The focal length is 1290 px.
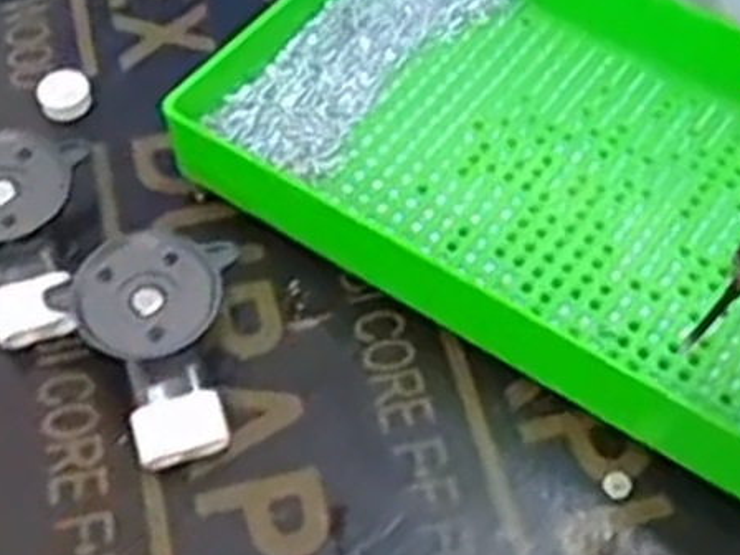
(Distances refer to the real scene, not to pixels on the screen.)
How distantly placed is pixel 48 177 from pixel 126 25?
0.105m

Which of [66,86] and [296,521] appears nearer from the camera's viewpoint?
[296,521]

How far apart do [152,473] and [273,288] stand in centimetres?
7.2

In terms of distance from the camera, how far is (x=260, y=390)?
1.308ft

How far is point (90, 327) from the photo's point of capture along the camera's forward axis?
380 millimetres

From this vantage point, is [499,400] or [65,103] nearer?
[499,400]

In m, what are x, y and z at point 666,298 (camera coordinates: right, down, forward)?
(0.094, 0.007, 0.405)

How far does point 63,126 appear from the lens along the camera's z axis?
1.520ft

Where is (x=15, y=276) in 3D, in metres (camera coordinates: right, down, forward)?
(-0.110, 0.000, 0.406)

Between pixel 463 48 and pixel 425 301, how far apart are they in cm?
11.7

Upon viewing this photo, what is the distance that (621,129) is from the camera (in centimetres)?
44.7

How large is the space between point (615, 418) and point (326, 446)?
0.086 metres

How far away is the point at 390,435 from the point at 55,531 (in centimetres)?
10.0

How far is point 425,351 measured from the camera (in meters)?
0.407

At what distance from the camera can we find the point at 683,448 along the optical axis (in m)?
0.368

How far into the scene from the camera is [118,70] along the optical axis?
47.9 cm

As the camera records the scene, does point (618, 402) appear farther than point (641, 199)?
No

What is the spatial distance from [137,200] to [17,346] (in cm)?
6.8

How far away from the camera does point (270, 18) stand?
1.499ft

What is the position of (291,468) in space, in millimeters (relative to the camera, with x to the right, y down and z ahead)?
(-23, 56, 384)

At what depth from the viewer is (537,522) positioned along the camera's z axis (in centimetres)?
37.4
